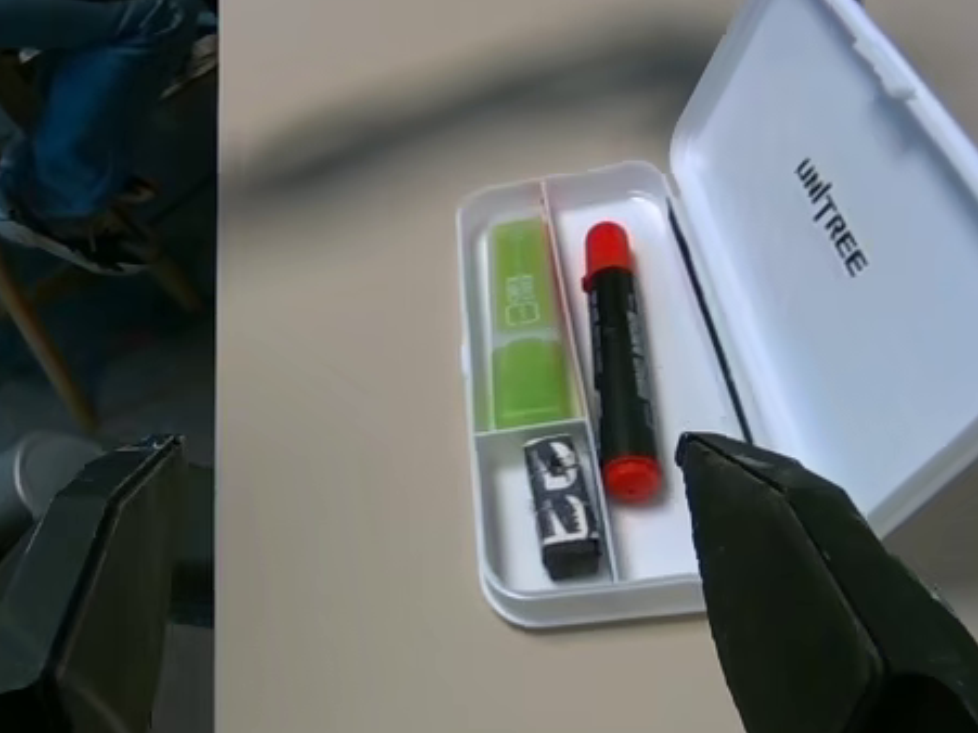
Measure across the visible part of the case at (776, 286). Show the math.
True size: about 16.0 cm
Opposite edges: (478, 525), (964, 137)
Apparent size = sqrt((964 - 478)^2 + (525 - 137)^2) = 622 px
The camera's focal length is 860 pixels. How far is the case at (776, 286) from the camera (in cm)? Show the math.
Distance = focal length * true size / apparent size = 860 * 16.0 / 622 = 22.1 cm
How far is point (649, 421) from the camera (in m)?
0.267
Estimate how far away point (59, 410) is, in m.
1.543
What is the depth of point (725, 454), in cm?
10.9
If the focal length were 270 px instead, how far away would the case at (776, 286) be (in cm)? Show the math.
Distance = focal length * true size / apparent size = 270 * 16.0 / 622 = 6.9 cm
